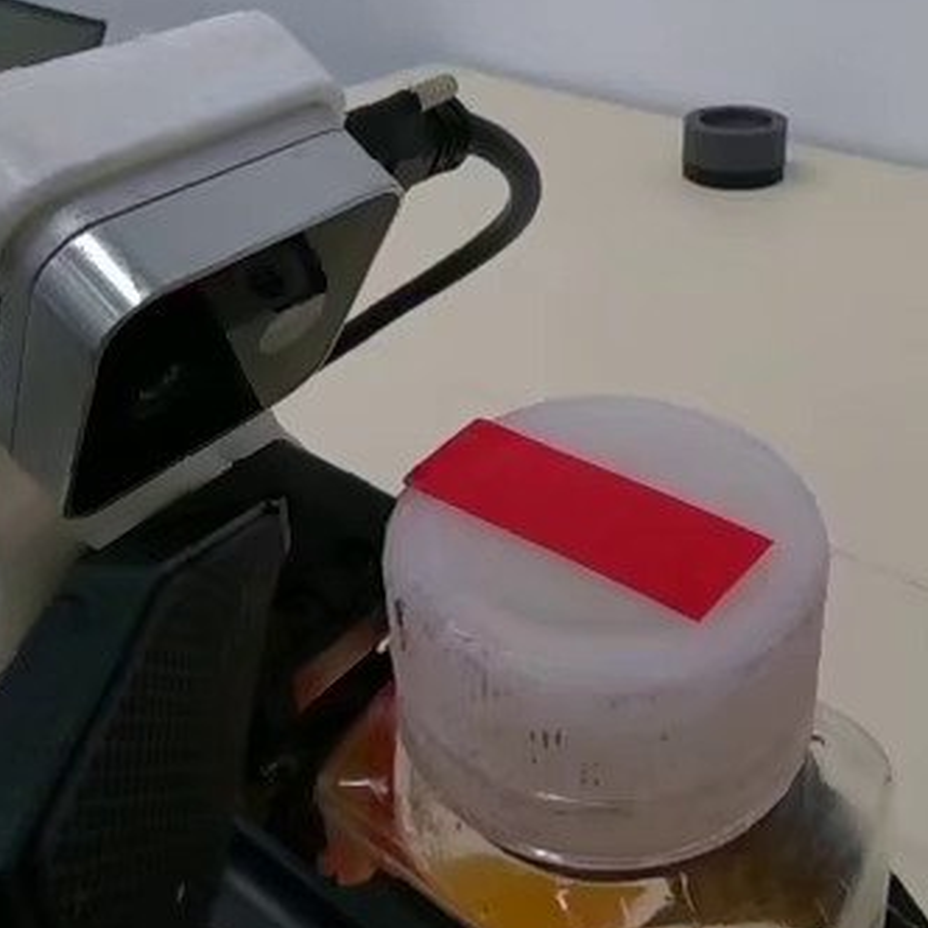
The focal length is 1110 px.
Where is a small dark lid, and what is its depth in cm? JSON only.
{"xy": [736, 146], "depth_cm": 64.0}
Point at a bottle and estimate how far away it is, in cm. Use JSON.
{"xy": [613, 778], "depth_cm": 9.3}
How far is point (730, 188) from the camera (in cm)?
64.8
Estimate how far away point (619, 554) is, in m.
0.096
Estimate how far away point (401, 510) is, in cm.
10.5
